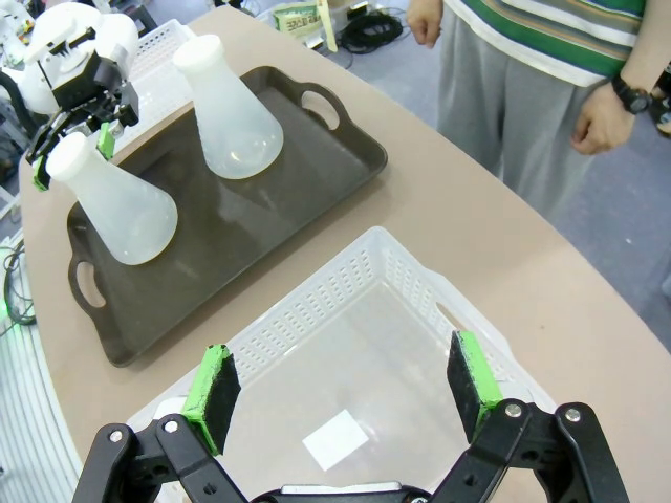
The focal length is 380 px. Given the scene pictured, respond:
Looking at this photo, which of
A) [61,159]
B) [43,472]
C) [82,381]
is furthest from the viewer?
[43,472]

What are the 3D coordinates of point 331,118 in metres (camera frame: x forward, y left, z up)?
(0.479, 0.006, 0.187)

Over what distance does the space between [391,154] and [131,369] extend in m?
0.40

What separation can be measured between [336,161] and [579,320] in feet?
1.08

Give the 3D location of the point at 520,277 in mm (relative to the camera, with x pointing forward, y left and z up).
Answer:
(356, -188, -17)

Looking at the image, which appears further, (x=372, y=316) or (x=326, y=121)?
(x=326, y=121)

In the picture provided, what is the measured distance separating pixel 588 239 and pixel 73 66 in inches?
61.85

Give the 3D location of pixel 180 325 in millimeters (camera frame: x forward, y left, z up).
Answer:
(393, 172, -72)

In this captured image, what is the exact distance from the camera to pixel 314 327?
0.37 m

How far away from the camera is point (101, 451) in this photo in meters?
0.07

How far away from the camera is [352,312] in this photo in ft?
1.22

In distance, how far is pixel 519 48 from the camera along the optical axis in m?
0.46

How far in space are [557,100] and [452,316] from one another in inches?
16.77

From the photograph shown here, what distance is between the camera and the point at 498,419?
8.3 cm

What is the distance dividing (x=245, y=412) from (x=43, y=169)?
1.100 feet

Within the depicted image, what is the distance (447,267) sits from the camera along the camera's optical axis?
1.229 ft

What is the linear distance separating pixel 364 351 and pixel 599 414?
246mm

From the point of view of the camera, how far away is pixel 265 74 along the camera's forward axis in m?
0.52

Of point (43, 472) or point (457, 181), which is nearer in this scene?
point (457, 181)

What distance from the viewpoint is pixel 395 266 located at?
0.33 metres

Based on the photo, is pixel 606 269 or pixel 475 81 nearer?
pixel 475 81

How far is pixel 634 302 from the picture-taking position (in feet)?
3.63

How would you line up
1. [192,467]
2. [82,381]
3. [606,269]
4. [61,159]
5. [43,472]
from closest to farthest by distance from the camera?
[192,467], [61,159], [82,381], [43,472], [606,269]
